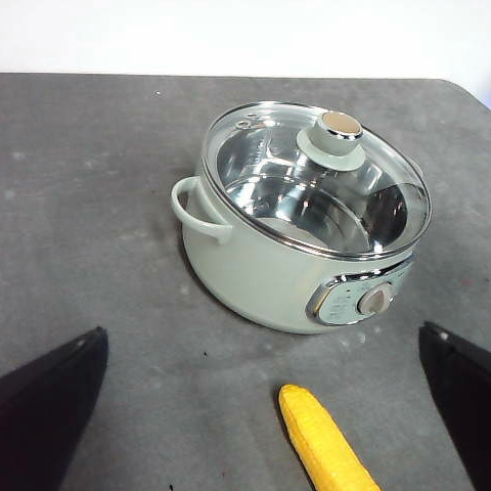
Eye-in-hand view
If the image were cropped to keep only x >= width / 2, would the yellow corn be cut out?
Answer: no
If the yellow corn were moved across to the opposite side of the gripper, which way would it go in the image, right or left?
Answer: left
